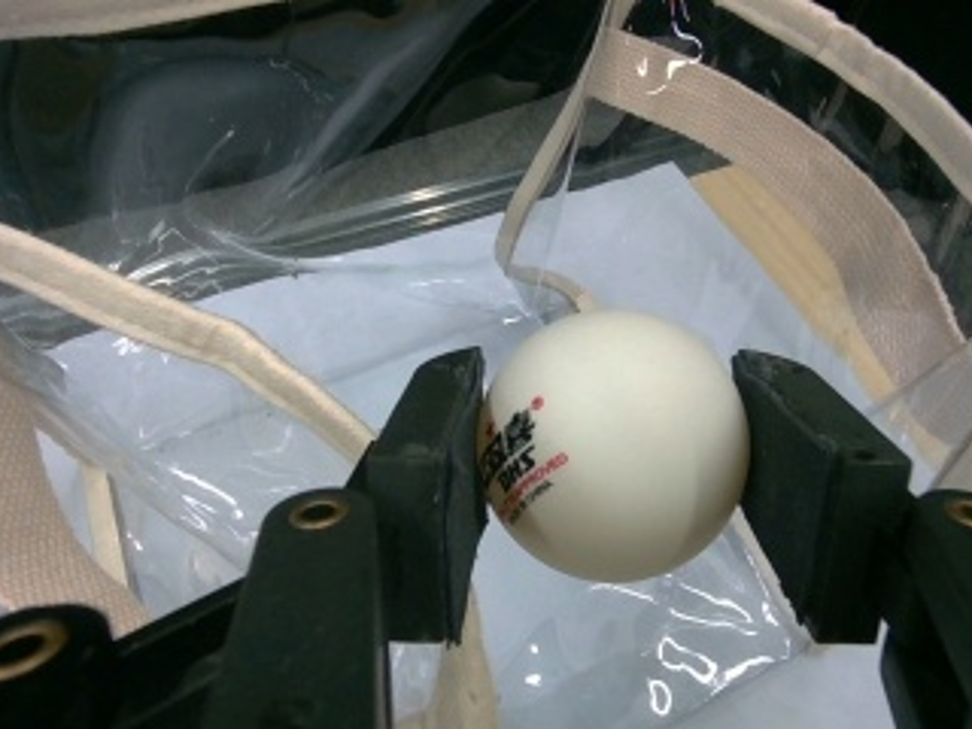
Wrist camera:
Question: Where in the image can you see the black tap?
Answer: I can't find the black tap in this picture.

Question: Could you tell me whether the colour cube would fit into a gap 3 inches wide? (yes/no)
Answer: I can't see the colour cube here.

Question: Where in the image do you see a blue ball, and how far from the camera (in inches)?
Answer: I don't see the blue ball anywhere in the frame.

Question: Determine whether the ping-pong ball is wider than 0.7 inches. (yes/no)
Answer: Yes

